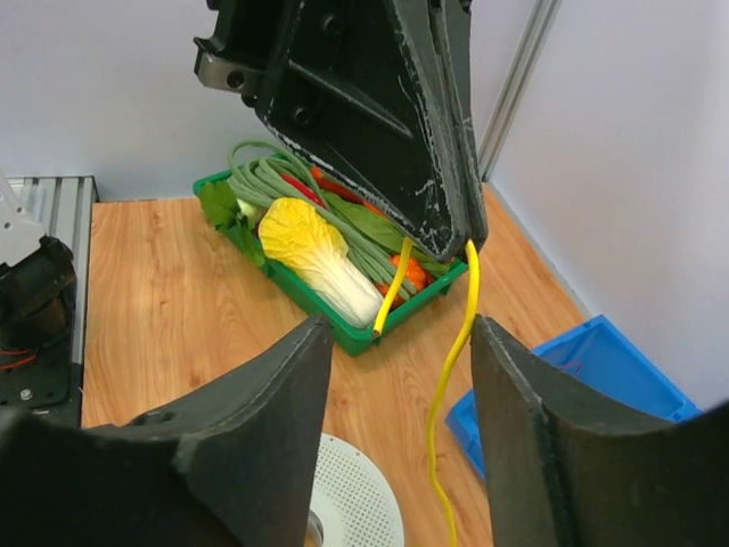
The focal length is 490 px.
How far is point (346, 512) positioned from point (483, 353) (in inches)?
15.40

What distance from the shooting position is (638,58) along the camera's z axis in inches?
26.03

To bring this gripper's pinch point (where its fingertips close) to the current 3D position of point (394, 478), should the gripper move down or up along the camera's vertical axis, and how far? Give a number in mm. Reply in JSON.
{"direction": "down", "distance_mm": 212}

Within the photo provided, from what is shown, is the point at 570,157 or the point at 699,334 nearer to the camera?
the point at 699,334

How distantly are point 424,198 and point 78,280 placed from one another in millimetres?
659

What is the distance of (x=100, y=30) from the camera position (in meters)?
0.662

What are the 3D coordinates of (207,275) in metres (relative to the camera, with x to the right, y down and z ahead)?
(-0.220, 0.002, 0.711)

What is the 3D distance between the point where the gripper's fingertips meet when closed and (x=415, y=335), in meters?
0.553

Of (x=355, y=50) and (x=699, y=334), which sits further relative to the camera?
(x=699, y=334)

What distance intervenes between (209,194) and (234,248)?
0.432 ft

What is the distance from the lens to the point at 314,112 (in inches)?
6.56

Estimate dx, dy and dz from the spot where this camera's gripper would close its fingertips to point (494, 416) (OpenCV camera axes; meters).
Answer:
(0.023, 0.014, -0.045)

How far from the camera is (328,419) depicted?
0.585 metres

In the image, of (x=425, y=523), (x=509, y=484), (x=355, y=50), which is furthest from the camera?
(x=425, y=523)

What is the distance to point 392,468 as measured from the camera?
553mm

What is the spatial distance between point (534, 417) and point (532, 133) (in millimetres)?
908

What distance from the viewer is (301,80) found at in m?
0.159

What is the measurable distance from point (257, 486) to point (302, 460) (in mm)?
31

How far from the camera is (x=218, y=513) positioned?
64mm

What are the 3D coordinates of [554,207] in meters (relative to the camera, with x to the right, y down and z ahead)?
(0.342, -0.118, 0.854)

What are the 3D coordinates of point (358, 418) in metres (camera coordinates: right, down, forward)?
(-0.006, 0.175, 0.590)

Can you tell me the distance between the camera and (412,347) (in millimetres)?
678

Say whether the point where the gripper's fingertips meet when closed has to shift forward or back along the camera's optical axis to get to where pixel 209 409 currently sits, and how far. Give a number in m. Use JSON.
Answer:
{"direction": "back", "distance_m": 0.069}

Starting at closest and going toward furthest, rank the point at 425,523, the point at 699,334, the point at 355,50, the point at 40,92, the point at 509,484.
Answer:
the point at 509,484 < the point at 355,50 < the point at 425,523 < the point at 699,334 < the point at 40,92

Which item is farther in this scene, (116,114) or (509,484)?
(116,114)

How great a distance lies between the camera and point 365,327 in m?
0.625

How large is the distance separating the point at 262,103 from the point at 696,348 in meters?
0.686
